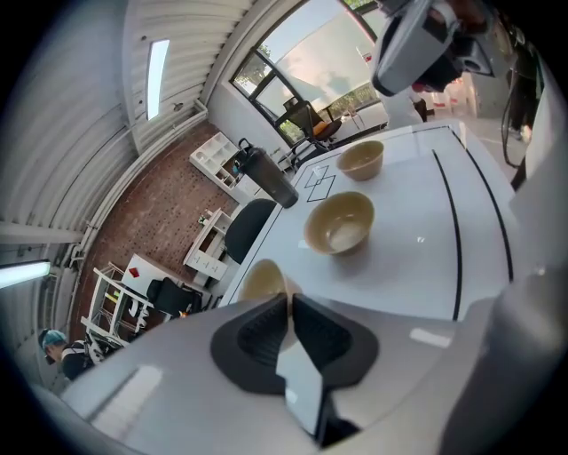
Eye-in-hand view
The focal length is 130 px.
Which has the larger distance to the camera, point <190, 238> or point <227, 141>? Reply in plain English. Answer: Point <227, 141>.
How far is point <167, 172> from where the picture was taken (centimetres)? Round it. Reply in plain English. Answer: Depth: 206cm.
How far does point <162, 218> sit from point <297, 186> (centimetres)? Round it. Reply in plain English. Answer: Roughly 286cm in a straight line.
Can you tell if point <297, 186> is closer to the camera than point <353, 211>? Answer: no
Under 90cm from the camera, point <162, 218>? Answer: no
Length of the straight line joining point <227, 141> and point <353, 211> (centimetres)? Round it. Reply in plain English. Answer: About 353cm.
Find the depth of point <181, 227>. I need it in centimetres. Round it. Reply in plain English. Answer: Somewhere near 224cm.
